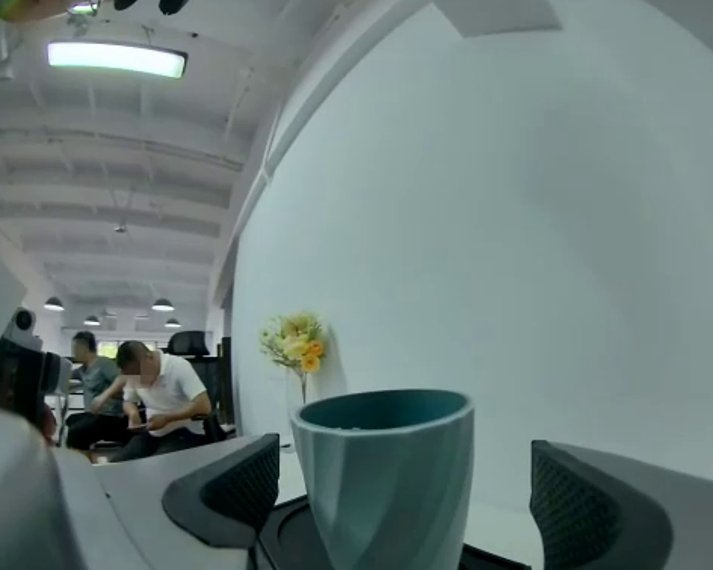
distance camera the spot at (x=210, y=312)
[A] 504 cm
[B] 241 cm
[A] 504 cm
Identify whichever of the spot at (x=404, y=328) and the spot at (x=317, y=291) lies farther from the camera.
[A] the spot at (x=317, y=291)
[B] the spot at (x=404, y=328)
[A] the spot at (x=317, y=291)
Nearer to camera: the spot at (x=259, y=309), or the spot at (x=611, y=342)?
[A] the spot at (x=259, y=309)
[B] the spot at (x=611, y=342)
[B] the spot at (x=611, y=342)
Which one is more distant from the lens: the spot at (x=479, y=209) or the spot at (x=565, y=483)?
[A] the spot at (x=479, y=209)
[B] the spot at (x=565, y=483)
[A] the spot at (x=479, y=209)
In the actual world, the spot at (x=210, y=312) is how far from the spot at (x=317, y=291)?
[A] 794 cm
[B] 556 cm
[B] 556 cm
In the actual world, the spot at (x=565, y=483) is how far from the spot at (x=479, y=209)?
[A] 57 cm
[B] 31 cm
[B] 31 cm
